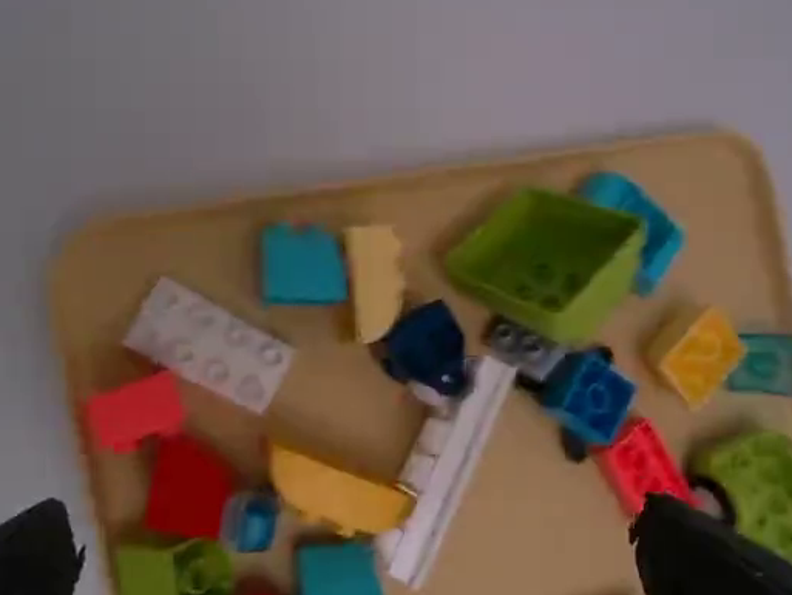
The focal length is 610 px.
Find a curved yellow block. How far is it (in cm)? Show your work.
Pixel: (340, 493)
Edge pixels: (269, 473), (405, 520)
Size in pixels = √((405 - 269)² + (520 - 473)²) = 144 px
Real size ≈ 5.9 cm
Distance = focal length × real size / size in pixels = 610 × 5.9 / 144 = 25.0 cm
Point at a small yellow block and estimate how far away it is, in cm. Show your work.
Pixel: (697, 354)
Edge pixels: (664, 319), (724, 379)
Size in pixels = √((724 - 664)² + (379 - 319)²) = 85 px
Real size ≈ 4.2 cm
Distance = focal length × real size / size in pixels = 610 × 4.2 / 85 = 30.1 cm
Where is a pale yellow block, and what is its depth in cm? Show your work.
Pixel: (374, 280)
Edge pixels: (370, 225), (384, 333)
Size in pixels = √((384 - 370)² + (333 - 225)²) = 109 px
Real size ≈ 4.6 cm
Distance = focal length × real size / size in pixels = 610 × 4.6 / 109 = 25.7 cm
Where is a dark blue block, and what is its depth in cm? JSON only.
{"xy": [428, 350], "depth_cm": 25.5}
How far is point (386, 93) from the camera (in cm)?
29.6
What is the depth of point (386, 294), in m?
0.254
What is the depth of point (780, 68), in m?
0.371
